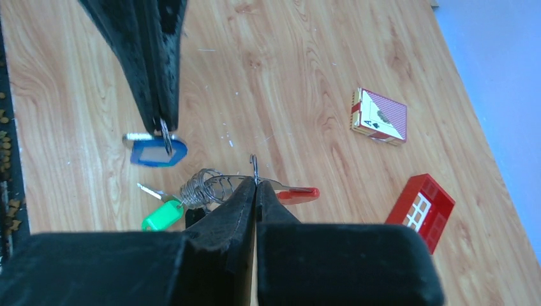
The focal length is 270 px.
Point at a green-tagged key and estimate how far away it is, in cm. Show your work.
Pixel: (166, 216)
Opposite edges: (156, 210), (169, 226)
Span in the image = √((169 - 156)² + (226 - 210)²) = 21 px
Real span ≈ 2.1 cm
Distance from the camera = focal length × real span / span in the image = 270 × 2.1 / 21 = 27.0 cm
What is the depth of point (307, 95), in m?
0.403
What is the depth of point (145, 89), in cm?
8.5
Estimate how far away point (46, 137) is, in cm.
27.8
